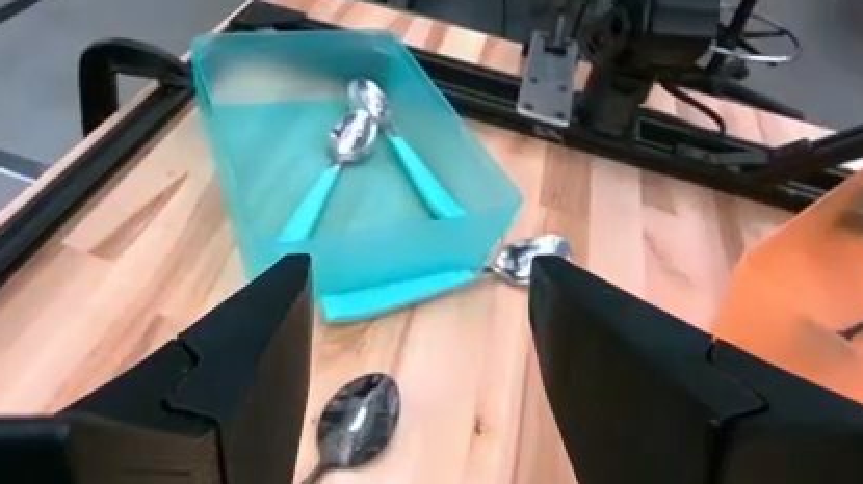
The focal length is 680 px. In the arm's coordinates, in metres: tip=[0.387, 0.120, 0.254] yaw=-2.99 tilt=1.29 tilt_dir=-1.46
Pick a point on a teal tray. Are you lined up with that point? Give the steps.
Teal tray: at (352, 183)
Going straight down, the gripper lands: below the picture
Gap right in the picture: about 0.019 m
Gap up in the picture: about 0.349 m
Picture right, in the arm's axes = (cos(yaw), sin(yaw)) = (cos(-2.99), sin(-2.99)) = (-0.989, -0.151)
Picture up, in the arm's axes = (-sin(yaw), cos(yaw)) = (0.151, -0.989)
Move = gap right * picture right + gap up * picture up = 0.019 * (-0.989, -0.151) + 0.349 * (0.151, -0.989) = (0.034, -0.348) m
Goal = tip + move = (0.387, 0.120) + (0.034, -0.348) = (0.421, -0.228) m
Length of the move = sqrt(0.034^2 + (-0.348)^2) = 0.350 m
Lined up (within 0.02 m)? 0.350 >= 0.02, so no
